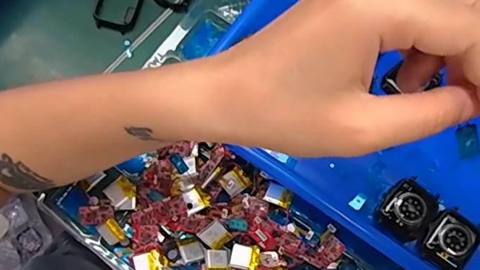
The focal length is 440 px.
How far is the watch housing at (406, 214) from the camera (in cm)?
33.7
